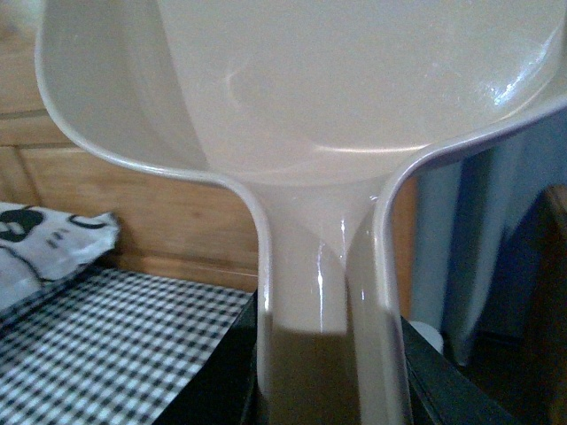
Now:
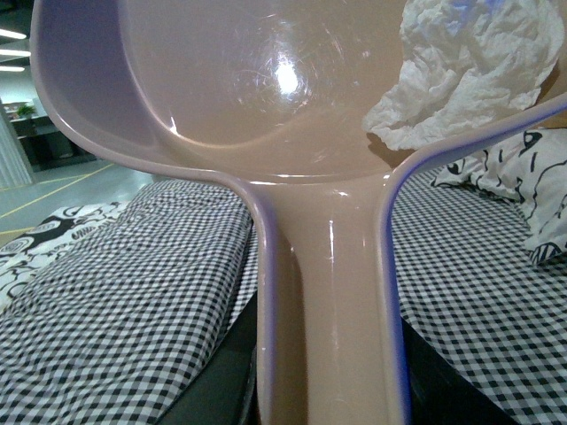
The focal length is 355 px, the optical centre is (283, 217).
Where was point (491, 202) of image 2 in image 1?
hidden
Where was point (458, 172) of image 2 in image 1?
hidden
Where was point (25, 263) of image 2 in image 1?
out of view
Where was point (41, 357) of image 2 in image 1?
out of view
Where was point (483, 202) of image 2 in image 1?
hidden
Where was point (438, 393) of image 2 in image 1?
on the gripper
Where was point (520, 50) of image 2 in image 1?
out of view
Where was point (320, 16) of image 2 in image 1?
out of view
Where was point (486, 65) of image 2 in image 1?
out of view
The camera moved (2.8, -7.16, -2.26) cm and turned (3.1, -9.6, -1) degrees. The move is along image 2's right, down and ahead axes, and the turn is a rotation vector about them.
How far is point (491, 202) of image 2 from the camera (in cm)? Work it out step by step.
In image 1: hidden, so can't triangulate
Depth: about 102.8 cm
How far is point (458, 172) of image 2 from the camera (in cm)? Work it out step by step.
In image 1: hidden, so can't triangulate
Depth: about 118.6 cm
